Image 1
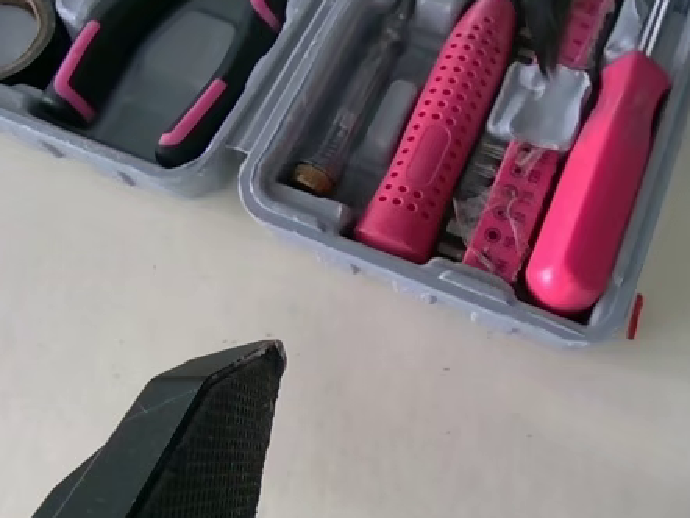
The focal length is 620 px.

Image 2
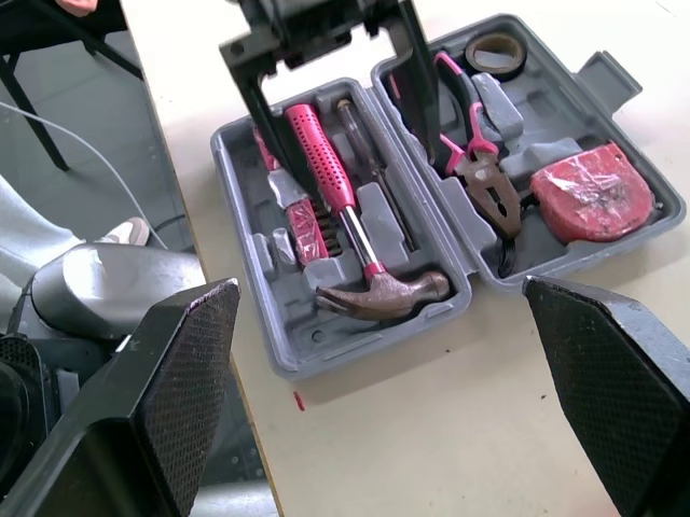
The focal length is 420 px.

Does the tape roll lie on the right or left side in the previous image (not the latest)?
left

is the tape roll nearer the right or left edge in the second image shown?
right

